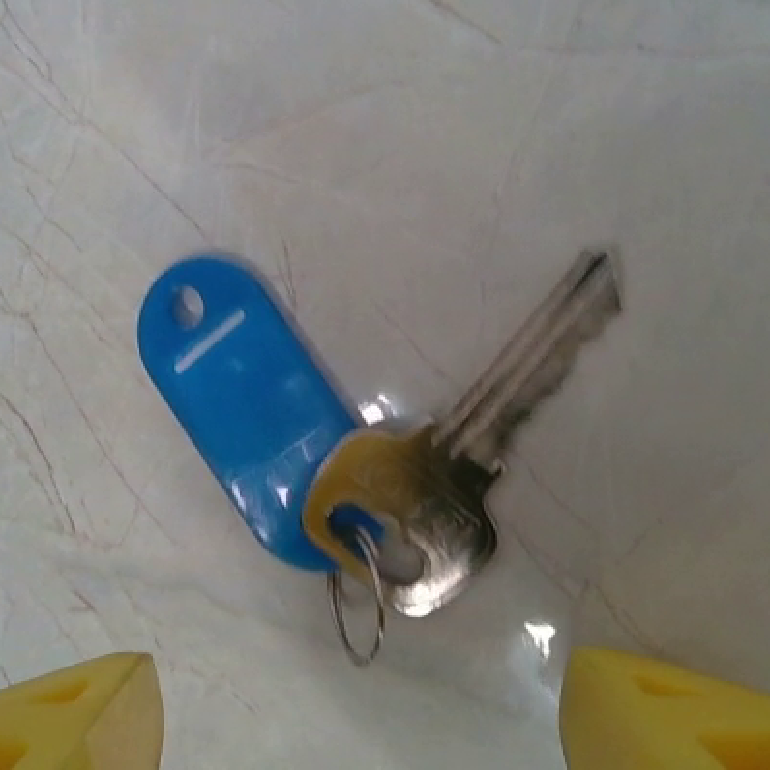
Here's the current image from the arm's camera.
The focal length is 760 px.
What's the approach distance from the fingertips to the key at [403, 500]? 1.6 centimetres
